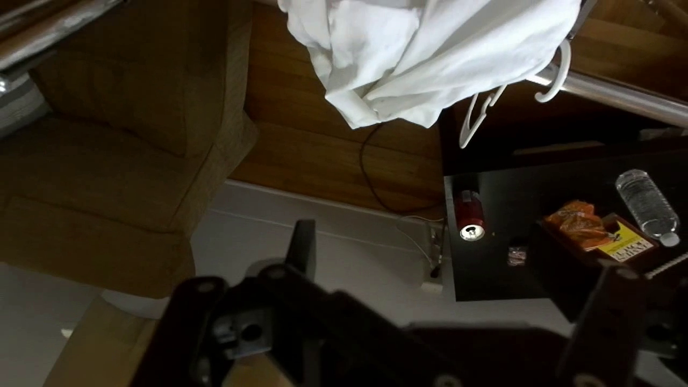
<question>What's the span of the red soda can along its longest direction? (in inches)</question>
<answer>4.9</answer>
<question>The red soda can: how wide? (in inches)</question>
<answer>2.4</answer>
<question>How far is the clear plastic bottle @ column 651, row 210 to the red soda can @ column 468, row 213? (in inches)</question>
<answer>14.2</answer>
